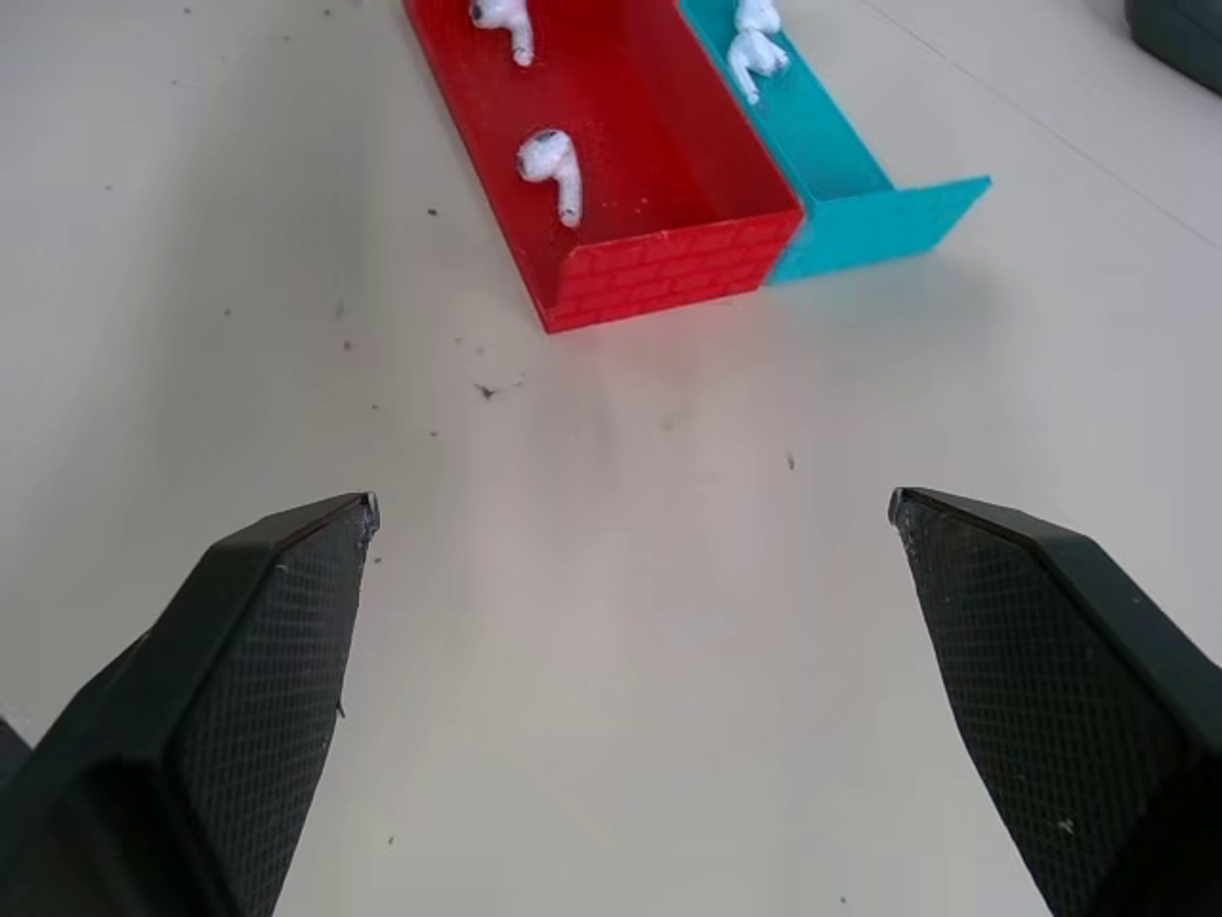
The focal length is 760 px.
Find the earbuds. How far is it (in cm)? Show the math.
Position in the image: (548, 167)
Endpoints: (531, 182), (580, 175)
Span in the image = √((580 − 531)² + (182 − 175)²) = 49 px
Actual span ≈ 1.8 cm
Depth = focal length × actual span ÷ span in the image = 760 × 1.8 ÷ 49 = 27.9 cm
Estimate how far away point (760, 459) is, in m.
0.25
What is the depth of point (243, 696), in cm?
6.5
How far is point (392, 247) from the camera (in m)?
0.25
